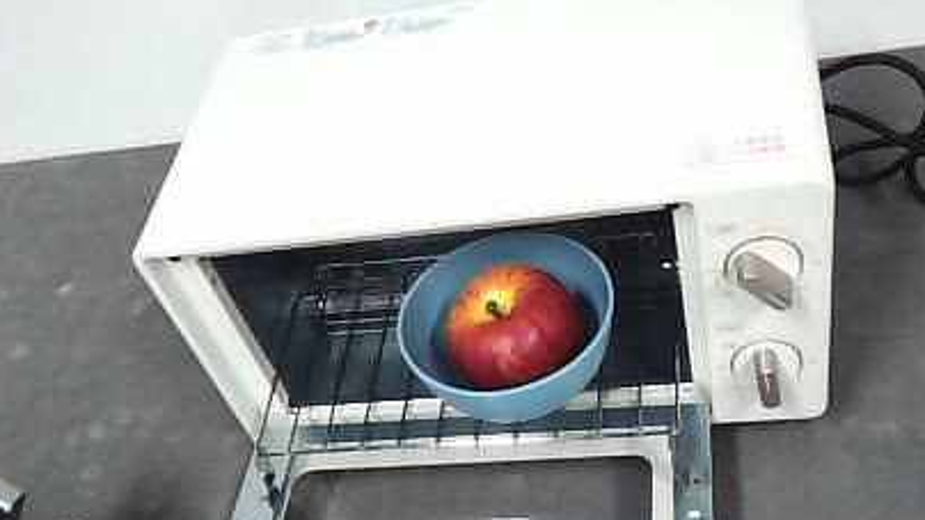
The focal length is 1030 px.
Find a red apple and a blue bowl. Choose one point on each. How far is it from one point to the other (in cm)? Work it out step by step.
Red apple: pixel (514, 326), depth ≈ 53.2 cm
Blue bowl: pixel (559, 257), depth ≈ 55.0 cm
Gap in the image plane ≈ 4.6 cm
Depth gap = 55.0 - 53.2 = 1.8 cm
Total distance = √(gap in the image plane² + depth gap²) = √(4.6² + 1.8²) = 4.9 cm
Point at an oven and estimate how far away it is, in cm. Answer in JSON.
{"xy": [630, 115], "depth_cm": 52.3}
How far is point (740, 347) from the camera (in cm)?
55.7
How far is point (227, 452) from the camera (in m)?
0.720
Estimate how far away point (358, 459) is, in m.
0.666
